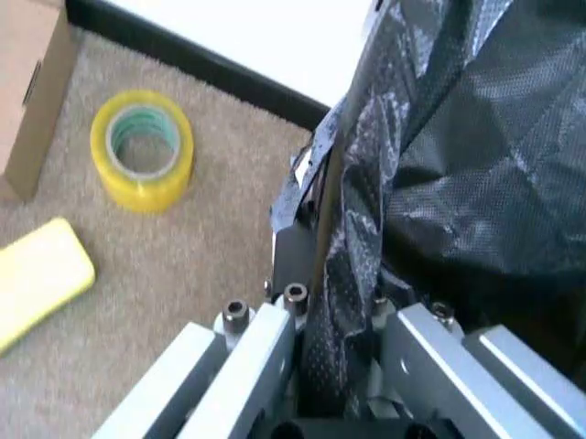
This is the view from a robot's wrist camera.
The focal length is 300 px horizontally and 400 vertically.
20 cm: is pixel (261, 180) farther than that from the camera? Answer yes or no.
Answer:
Yes
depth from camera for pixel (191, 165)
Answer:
The camera is 42.3 cm from pixel (191, 165).
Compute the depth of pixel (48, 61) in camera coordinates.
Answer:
35.3 cm.
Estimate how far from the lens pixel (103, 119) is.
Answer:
Roughly 36.3 cm.
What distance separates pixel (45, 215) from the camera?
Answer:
That's 34.7 cm.
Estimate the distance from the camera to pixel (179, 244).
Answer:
Roughly 39.4 cm from the viewpoint.
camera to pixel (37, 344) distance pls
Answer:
Around 30.9 cm.
